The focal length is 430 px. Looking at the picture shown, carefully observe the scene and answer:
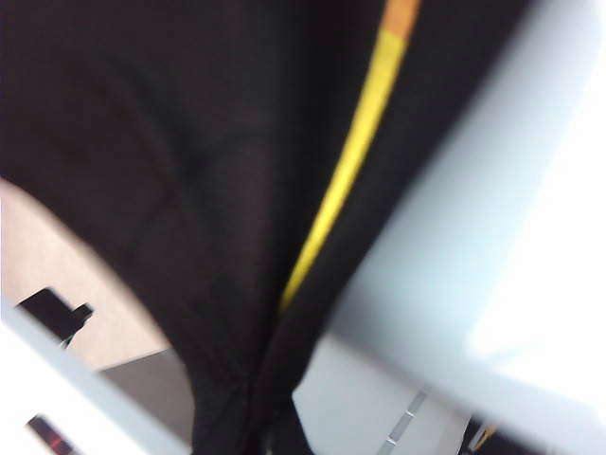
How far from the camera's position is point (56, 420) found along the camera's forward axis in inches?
10.77
